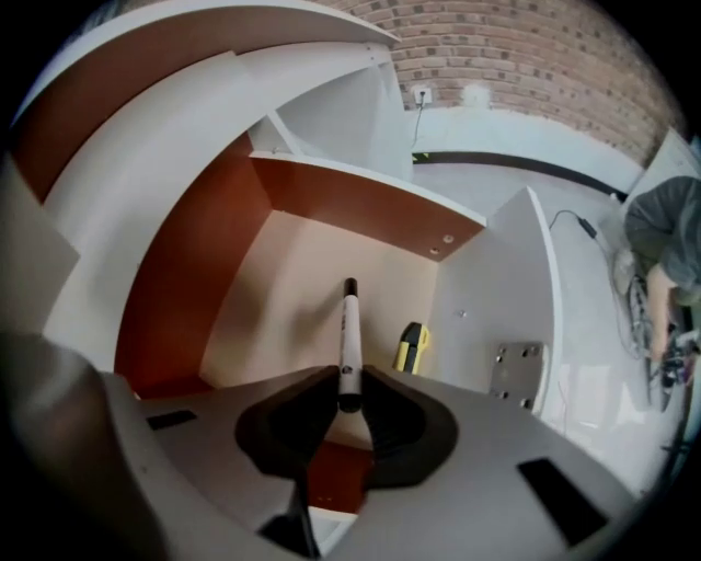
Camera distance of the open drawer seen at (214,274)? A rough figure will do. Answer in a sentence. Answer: The distance between the lens and the open drawer seen at (214,274) is 6 in.
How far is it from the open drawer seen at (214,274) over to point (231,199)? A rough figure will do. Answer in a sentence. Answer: Point (231,199) lies at a distance from the open drawer seen at (214,274) of about 3 in.
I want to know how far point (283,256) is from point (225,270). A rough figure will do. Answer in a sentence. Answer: The Euclidean distance from point (283,256) to point (225,270) measures 3 in.
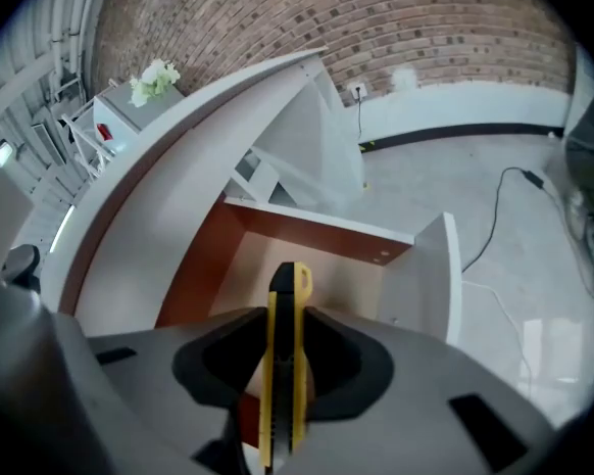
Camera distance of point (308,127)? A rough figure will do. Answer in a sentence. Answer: The distance between the lens and point (308,127) is 22 in.
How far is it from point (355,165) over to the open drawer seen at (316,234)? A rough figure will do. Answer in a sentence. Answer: The open drawer seen at (316,234) lies at a distance from point (355,165) of about 30 in.
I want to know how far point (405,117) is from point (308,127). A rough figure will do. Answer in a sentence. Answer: The Euclidean distance from point (405,117) to point (308,127) measures 29 in.
